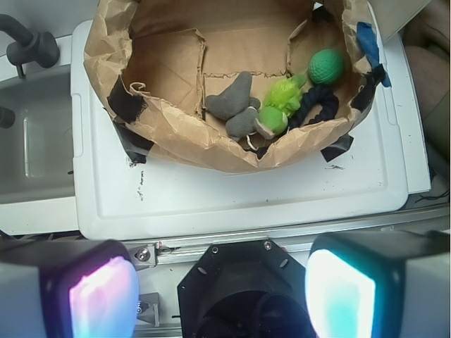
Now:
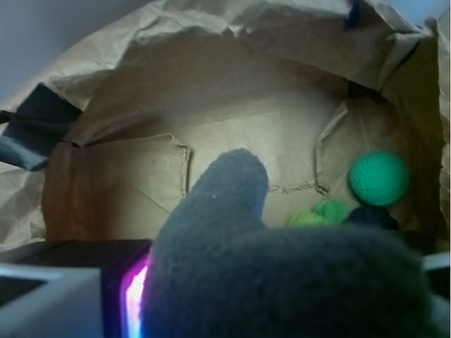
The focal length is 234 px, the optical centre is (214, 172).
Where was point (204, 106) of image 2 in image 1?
[217, 19]
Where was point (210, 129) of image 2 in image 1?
[220, 34]
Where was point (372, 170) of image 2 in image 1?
[320, 59]
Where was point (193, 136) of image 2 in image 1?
[208, 38]
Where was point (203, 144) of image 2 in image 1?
[214, 44]
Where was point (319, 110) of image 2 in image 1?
[292, 28]
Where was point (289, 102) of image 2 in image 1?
[273, 22]
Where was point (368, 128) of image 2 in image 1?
[322, 41]
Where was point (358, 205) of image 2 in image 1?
[311, 86]
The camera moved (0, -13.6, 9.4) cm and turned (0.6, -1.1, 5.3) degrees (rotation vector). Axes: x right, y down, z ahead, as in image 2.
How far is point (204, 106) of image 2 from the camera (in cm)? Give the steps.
Match in image 1: (217, 19)
Lens distortion: too large to triangulate
Depth by eye ≈ 19.4 cm
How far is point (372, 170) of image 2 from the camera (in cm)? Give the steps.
Match in image 1: (320, 59)
Lens distortion: too large to triangulate
Depth by eye ≈ 16.1 cm
